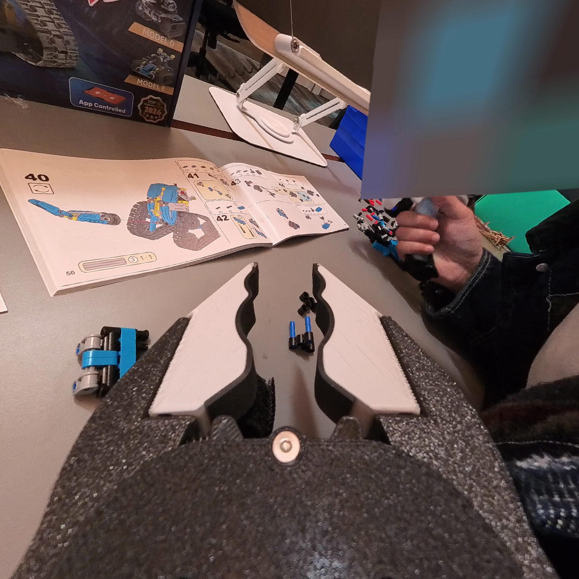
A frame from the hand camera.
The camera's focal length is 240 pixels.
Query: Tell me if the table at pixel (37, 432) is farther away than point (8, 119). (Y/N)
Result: N
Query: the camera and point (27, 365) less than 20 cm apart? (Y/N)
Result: Y
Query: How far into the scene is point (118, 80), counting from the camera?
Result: 0.238 m
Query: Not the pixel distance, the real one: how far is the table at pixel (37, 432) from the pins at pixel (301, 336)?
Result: 0.160 m
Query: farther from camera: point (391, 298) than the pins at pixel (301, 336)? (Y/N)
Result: Y
